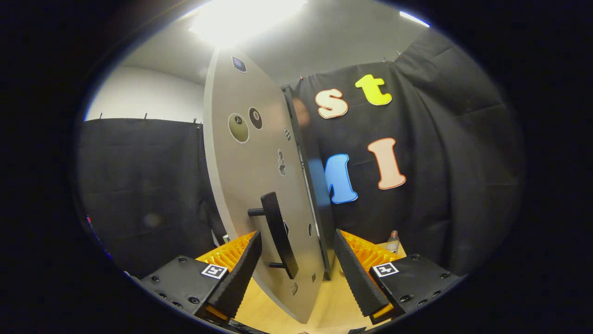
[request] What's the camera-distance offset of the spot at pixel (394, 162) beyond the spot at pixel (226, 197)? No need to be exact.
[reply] ~52 cm
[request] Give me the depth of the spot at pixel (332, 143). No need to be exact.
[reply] ~79 cm
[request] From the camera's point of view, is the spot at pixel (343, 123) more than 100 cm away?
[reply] no
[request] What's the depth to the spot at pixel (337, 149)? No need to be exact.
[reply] ~78 cm
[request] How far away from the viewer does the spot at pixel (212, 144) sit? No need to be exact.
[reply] ~13 cm
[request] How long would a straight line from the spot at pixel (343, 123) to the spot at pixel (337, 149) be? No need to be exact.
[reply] ~17 cm
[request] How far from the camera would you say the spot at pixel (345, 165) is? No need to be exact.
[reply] ~76 cm
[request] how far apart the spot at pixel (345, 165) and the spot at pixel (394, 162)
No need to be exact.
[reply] ~26 cm
